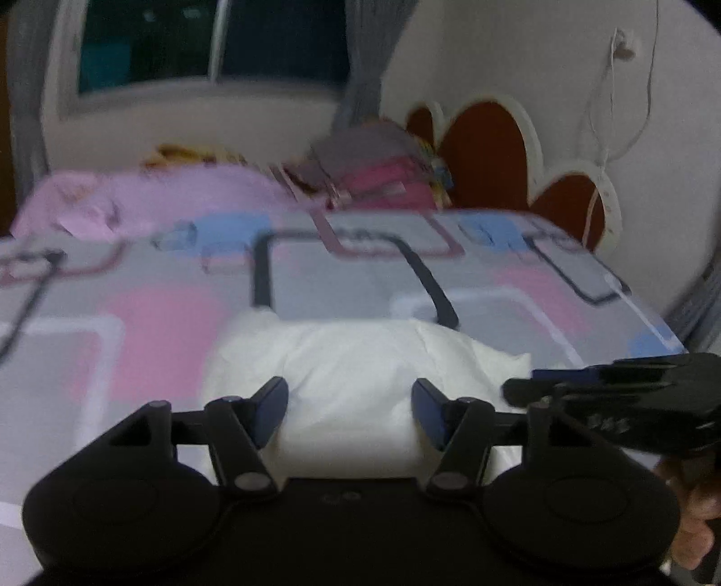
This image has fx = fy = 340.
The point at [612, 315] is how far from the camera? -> Around 50.1 centimeters.
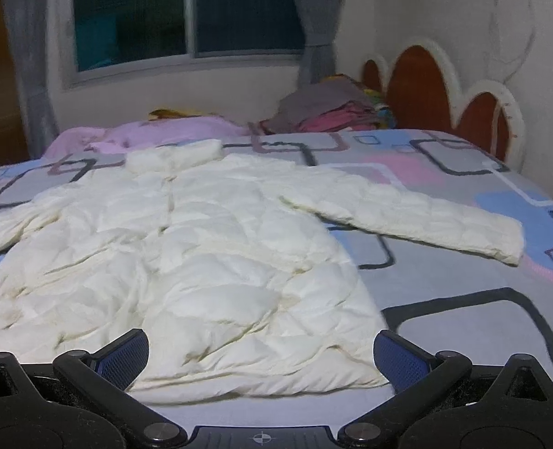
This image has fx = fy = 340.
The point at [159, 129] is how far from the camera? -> Around 110.3 centimeters.
